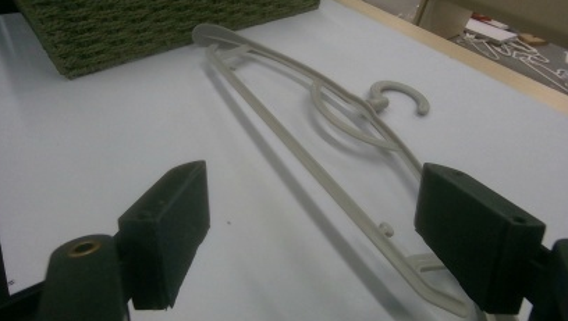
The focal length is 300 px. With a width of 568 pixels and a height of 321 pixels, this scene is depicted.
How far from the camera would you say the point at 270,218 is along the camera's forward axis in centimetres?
22.1

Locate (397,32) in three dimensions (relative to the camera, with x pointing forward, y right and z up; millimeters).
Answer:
(447, 169, 191)

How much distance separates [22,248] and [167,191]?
19.0 centimetres

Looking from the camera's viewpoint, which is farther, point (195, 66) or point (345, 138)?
point (195, 66)

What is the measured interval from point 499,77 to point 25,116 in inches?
22.08

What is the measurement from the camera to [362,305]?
0.184 meters

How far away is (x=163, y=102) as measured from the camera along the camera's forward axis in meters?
0.303

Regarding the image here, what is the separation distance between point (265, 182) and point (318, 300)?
0.096 meters

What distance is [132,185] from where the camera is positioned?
0.233 meters

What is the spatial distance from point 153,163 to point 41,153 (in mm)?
94

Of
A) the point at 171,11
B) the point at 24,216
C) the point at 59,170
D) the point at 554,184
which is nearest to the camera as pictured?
the point at 24,216

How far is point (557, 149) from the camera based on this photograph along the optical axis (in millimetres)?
291

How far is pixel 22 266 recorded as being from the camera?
0.616 feet

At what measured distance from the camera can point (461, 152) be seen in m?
0.281

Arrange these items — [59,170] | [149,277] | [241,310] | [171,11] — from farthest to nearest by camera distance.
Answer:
[171,11] → [59,170] → [241,310] → [149,277]

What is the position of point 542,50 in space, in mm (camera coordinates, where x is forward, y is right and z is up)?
(1922, 1659, 707)

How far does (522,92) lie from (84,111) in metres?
0.481

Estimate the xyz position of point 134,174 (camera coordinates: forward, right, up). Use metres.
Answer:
(0.240, -0.119, -0.011)

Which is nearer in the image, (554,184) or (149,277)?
(149,277)

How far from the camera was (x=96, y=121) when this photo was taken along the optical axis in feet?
0.911

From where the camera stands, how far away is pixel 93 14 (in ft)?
0.976

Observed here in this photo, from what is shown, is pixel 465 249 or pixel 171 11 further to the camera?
pixel 171 11
